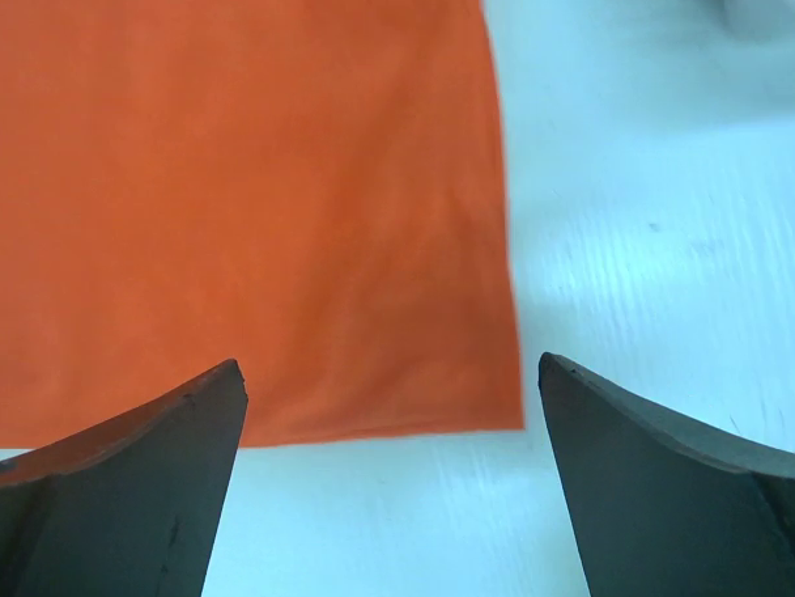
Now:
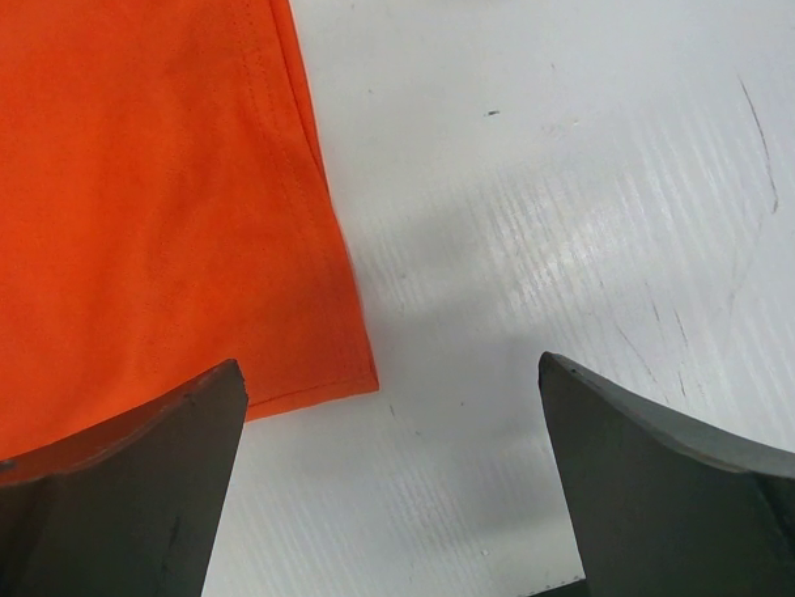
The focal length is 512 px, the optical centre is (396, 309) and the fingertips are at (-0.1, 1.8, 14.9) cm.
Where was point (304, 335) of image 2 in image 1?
[470, 375]
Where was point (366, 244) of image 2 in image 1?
[532, 311]
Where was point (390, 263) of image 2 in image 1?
[548, 329]
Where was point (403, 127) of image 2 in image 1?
[578, 226]
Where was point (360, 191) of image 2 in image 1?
[535, 269]
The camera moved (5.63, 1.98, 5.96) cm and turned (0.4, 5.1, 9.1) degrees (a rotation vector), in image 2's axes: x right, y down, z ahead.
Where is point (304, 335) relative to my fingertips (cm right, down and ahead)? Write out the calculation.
In image 1: (470, 375)
Lens distortion: small
With the camera's turn undone = (470, 375) rotated by (-0.4, -5.1, -9.1) degrees = (434, 369)
Parallax in x = 434 − 304 = 130 px
Pixels from centre = 434 − 396 = 38 px
Depth = (focal length × move right − pixels from centre × move ahead) ÷ parallax = (512 × 5.63 − 38 × 5.96) ÷ 130 = (2882.56 − 226.48) ÷ 130 = 2656.08 ÷ 130 = 20.4 cm
Right of the camera = (x − centre x) × depth ÷ focal length = (304 − 396) × 20.4 ÷ 512 = -3.7 cm
Down from the camera = (y − centre y) × depth ÷ focal length = (335 − 309) × 20.4 ÷ 512 = 1.0 cm
Offset = (right, down, depth) − fingertips = (-3.7, 1.0, 20.4) − (-0.1, 1.8, 14.9) = (-3.6, -0.8, 5.5) cm
Between the fingers? no
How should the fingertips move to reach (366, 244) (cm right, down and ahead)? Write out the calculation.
In image 1: (532, 311)
Lens distortion: small
With the camera's turn undone = (532, 311) rotated by (-0.4, -5.1, -9.1) degrees = (483, 297)
Parallax in x = 483 − 366 = 117 px
Pixels from centre = 483 − 396 = 87 px
Depth = (focal length × move right − pixels from centre × move ahead) ÷ parallax = (512 × 5.63 − 87 × 5.96) ÷ 117 = (2882.56 − 518.52) ÷ 117 = 2364.04 ÷ 117 = 20.2 cm
Right of the camera = (x − centre x) × depth ÷ focal length = (366 − 396) × 20.2 ÷ 512 = -1.2 cm
Down from the camera = (y − centre y) × depth ÷ focal length = (244 − 309) × 20.2 ÷ 512 = -2.6 cm
Offset = (right, down, depth) − fingertips = (-1.2, -2.6, 20.2) − (-0.1, 1.8, 14.9) = (-1.1, -4.4, 5.3) cm
Between the fingers? no
